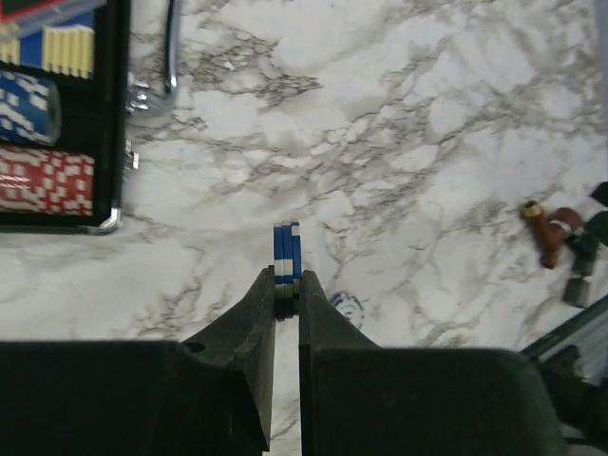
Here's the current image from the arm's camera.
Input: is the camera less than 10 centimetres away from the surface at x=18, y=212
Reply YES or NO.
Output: NO.
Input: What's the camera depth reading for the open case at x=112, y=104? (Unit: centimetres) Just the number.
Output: 24.2
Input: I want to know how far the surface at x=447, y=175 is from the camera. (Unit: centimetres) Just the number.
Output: 44.4
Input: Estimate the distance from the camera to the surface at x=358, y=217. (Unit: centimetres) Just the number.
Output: 38.2
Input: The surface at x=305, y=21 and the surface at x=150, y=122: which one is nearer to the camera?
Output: surface at x=150, y=122
